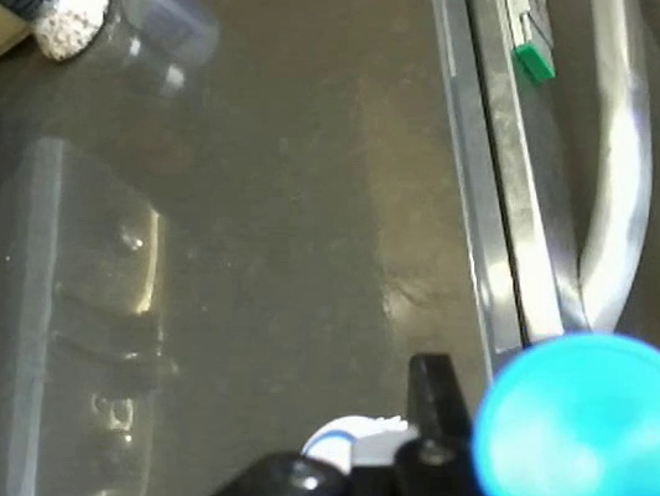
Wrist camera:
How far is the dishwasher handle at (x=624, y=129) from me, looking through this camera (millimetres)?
433 millimetres
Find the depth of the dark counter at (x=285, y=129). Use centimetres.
44.4 centimetres
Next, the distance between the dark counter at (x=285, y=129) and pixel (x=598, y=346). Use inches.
13.1 inches
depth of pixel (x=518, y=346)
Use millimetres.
359 millimetres
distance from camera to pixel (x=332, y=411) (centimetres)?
36.2 centimetres
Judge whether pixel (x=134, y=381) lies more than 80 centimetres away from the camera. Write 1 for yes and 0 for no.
0
